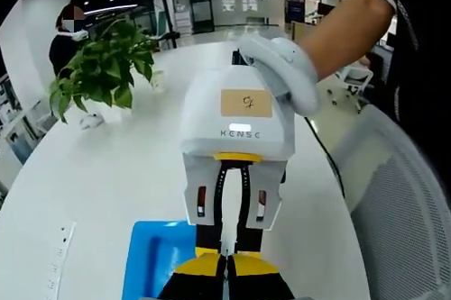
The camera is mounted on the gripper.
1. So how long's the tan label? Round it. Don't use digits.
one inch
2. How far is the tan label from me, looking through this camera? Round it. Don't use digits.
four inches
